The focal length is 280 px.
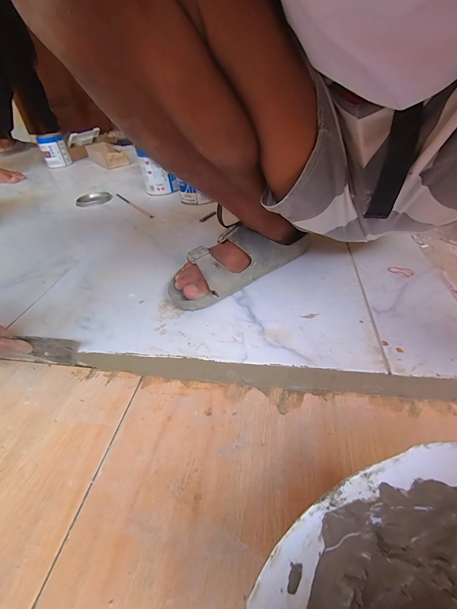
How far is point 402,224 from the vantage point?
35.6cm

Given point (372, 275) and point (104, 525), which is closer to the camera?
point (104, 525)

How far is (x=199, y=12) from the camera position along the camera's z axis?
0.537ft

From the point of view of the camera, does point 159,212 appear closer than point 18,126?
Yes

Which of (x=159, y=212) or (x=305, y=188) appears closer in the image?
(x=305, y=188)

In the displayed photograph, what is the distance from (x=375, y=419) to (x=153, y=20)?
35.9cm

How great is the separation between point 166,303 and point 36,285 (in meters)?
0.260

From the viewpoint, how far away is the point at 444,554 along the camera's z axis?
0.157 meters

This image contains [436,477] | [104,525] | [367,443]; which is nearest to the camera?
[436,477]

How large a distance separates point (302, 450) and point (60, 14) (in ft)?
1.148

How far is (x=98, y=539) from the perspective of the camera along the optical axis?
0.743 feet

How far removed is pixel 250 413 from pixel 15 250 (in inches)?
25.25

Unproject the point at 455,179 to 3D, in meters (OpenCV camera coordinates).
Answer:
(0.211, -0.116, 0.262)

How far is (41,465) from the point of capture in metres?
0.275

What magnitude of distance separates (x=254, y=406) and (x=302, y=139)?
0.273 metres

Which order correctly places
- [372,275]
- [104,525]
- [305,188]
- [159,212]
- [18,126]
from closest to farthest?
[104,525]
[305,188]
[372,275]
[159,212]
[18,126]

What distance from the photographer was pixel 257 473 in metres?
0.256

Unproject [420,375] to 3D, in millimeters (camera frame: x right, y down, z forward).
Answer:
(198, 73, 291)

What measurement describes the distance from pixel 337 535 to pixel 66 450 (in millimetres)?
256

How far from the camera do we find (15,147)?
1.819 meters

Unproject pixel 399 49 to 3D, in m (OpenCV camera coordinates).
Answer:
(0.106, -0.158, 0.176)

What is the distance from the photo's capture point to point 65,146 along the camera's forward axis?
129.9cm

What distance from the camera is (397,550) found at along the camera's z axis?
171 mm
